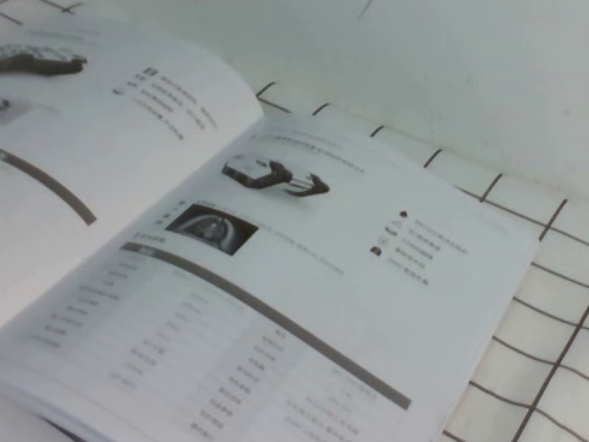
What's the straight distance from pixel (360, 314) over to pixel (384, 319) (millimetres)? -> Best guess: 14 millimetres.
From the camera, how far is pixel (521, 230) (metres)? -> Its depth is about 0.563 metres.
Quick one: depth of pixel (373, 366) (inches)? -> Its depth is about 17.4 inches.
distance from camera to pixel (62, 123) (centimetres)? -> Maybe 51.5 centimetres.
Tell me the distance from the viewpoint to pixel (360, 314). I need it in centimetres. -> 46.4 centimetres from the camera.
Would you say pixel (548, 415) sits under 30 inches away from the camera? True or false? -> true
